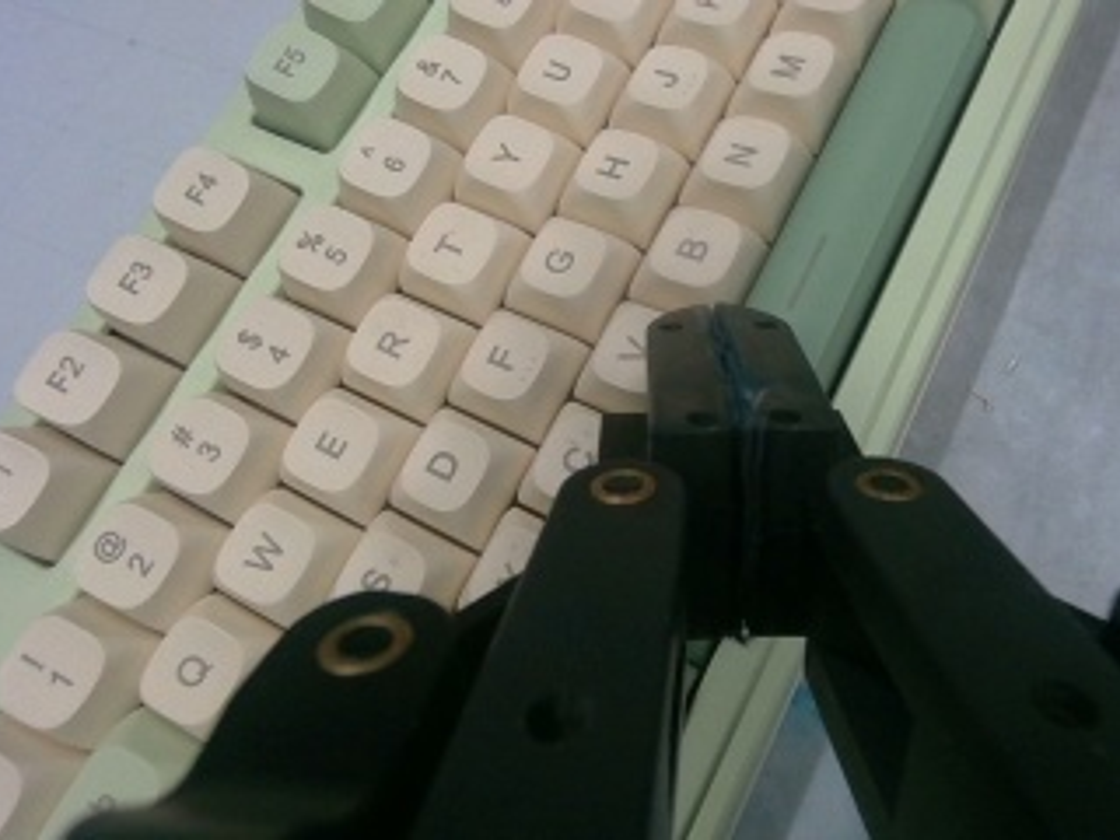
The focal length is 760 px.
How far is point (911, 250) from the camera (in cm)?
12.2
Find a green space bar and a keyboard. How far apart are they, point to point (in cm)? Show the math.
Green space bar: pixel (827, 260), depth ≈ 11.6 cm
Keyboard: pixel (488, 176), depth ≈ 12.8 cm
Gap in the image plane ≈ 5.7 cm
Depth gap = 12.8 − 11.6 = 1.2 cm
Distance = √(gap in the image plane² + depth gap²) = √(5.7² + 1.2²) = 5.8 cm
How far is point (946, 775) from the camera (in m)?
0.056
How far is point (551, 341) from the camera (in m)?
0.118
